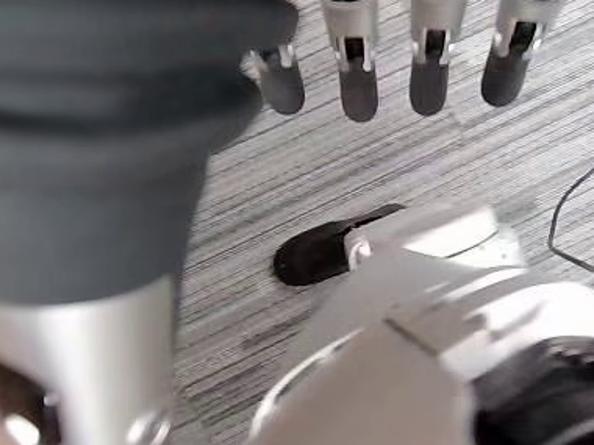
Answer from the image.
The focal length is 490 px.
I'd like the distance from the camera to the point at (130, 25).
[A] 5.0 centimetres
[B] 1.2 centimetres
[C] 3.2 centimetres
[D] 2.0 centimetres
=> A
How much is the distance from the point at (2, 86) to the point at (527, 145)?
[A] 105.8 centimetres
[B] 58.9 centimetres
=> B
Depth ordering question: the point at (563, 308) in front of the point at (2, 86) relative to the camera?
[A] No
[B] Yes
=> A
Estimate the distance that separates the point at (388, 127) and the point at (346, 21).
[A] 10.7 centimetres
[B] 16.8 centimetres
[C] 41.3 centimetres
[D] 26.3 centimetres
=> C
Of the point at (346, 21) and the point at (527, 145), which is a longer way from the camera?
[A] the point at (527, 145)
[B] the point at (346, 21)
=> A
